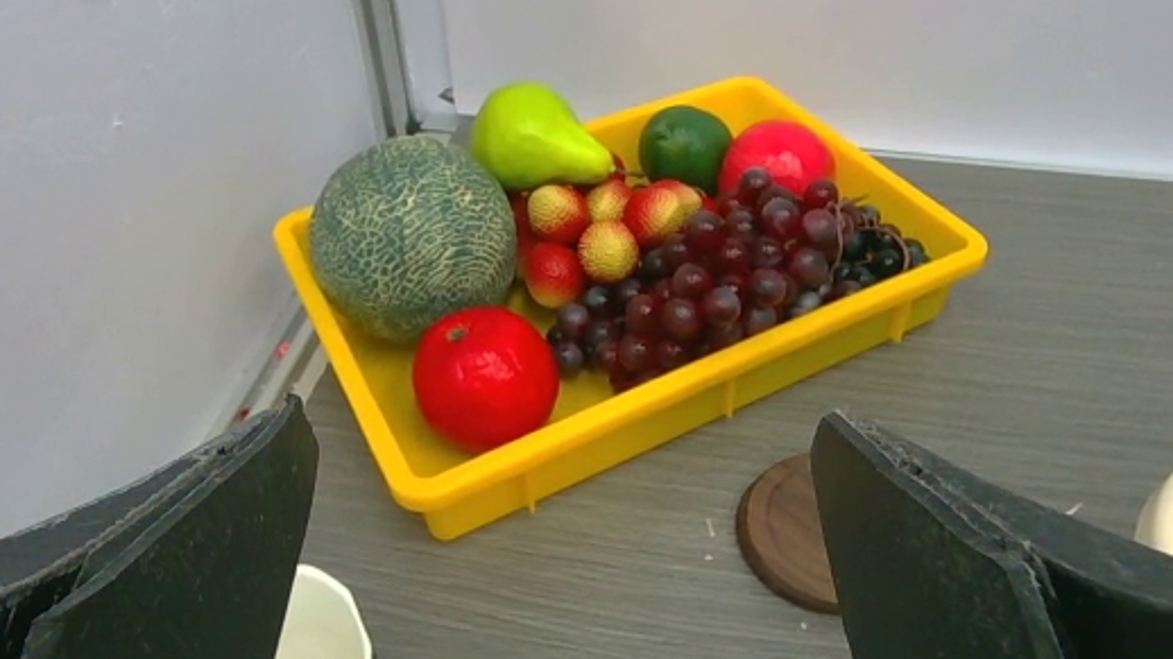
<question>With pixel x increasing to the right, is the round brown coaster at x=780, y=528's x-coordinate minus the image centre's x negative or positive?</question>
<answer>positive</answer>
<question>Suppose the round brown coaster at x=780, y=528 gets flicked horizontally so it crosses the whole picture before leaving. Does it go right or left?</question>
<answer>left</answer>
